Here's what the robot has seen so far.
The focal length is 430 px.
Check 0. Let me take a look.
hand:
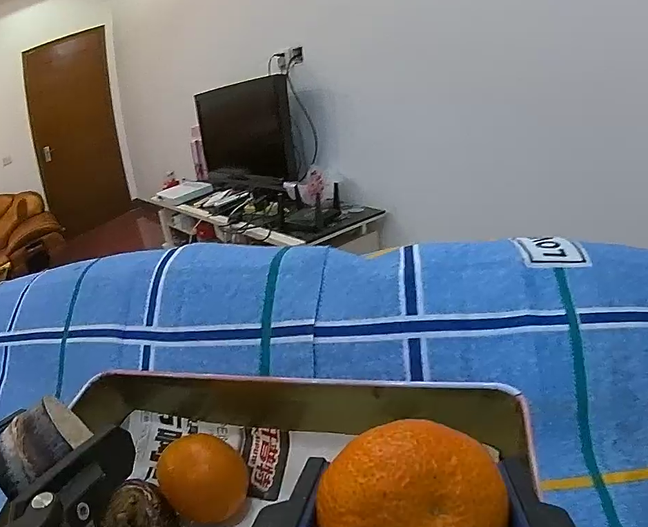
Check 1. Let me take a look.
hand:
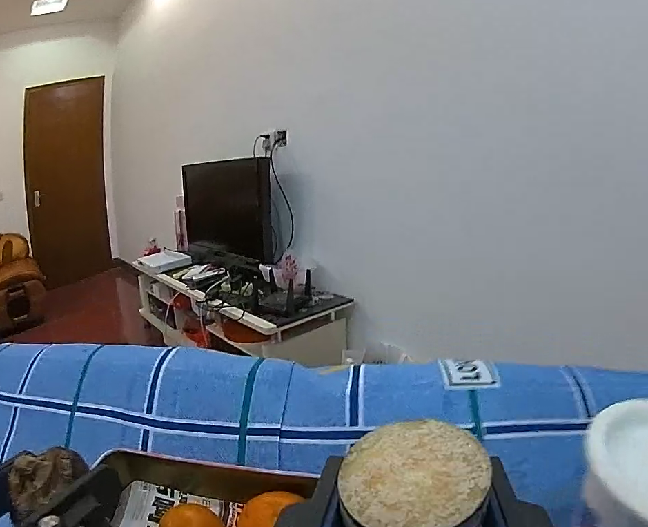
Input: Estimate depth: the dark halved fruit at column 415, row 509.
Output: Around 7.6 cm.
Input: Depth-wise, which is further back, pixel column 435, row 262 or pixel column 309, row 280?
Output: Pixel column 309, row 280 is more distant.
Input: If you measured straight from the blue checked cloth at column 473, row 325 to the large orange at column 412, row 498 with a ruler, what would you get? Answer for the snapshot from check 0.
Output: They're about 12.6 cm apart.
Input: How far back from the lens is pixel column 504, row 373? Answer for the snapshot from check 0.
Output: Maybe 17.5 cm.
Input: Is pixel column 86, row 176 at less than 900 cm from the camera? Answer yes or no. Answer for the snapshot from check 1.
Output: Yes.
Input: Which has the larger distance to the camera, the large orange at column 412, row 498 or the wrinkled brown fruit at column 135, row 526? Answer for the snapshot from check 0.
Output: The wrinkled brown fruit is further away.
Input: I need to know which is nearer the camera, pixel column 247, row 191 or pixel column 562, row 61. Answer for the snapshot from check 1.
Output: Going with pixel column 562, row 61.
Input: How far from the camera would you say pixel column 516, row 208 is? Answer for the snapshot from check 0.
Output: Depth: 111.3 cm.
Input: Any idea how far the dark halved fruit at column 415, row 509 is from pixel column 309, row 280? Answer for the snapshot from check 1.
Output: Straight line: 148.0 cm.
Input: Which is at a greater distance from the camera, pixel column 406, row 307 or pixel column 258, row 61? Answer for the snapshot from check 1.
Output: Pixel column 258, row 61.
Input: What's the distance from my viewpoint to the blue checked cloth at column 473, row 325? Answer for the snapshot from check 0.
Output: The depth is 18.8 cm.
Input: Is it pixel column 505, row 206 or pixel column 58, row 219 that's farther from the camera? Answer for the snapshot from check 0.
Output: The farther one is pixel column 58, row 219.
